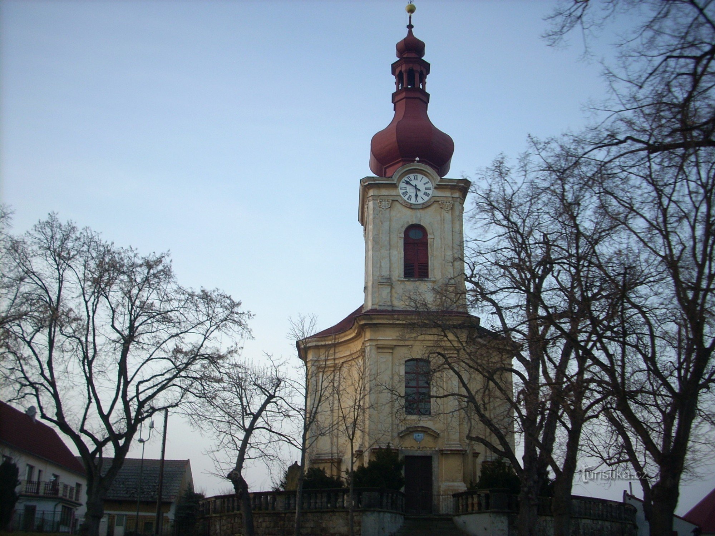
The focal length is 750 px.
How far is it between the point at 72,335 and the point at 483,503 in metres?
14.1

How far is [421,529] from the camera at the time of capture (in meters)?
24.9

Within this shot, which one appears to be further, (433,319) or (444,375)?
(444,375)

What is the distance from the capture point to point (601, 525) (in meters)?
25.7

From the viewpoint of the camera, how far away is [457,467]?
2888 centimetres

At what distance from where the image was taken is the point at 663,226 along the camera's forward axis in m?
12.6

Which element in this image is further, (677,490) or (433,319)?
(433,319)

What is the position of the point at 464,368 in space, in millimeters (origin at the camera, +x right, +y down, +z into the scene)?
(3289, 3081, 22969)

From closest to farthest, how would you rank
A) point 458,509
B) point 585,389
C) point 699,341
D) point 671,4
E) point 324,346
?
point 671,4, point 699,341, point 585,389, point 458,509, point 324,346

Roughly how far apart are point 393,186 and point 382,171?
8.46ft

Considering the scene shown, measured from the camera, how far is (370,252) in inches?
1297

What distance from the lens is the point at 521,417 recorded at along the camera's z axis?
17766 mm

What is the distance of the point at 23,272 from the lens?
75.9 ft

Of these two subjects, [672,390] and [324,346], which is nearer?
[672,390]

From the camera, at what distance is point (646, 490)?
2250 centimetres

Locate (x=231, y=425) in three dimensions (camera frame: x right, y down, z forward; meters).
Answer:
(-3.92, 4.88, 23.23)

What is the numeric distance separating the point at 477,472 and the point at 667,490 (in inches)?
702

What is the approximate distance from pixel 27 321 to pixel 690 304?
1783 centimetres

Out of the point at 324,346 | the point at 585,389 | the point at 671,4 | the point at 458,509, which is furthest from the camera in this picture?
the point at 324,346

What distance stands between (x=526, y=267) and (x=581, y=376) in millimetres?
3065

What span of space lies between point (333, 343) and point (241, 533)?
11.1 metres

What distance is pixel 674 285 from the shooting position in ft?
41.1

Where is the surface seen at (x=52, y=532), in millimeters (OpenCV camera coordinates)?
(-10177, 8842, 24938)
